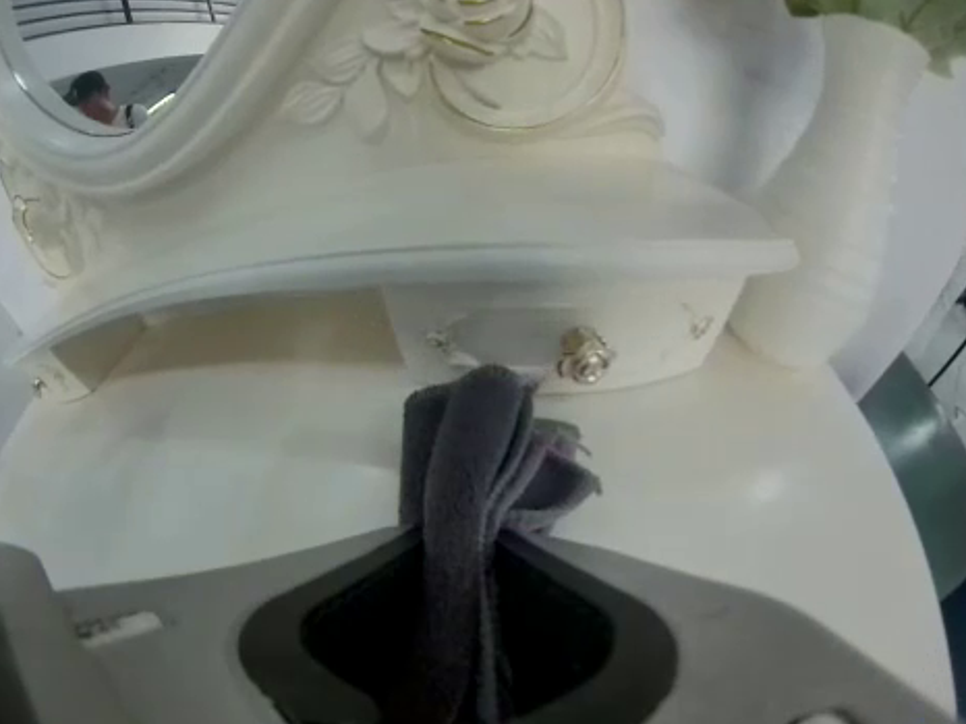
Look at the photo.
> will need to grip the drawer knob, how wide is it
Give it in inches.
0.8 in
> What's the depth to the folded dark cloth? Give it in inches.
4.2 in
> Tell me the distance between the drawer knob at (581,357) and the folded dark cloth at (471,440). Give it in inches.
2.2 in
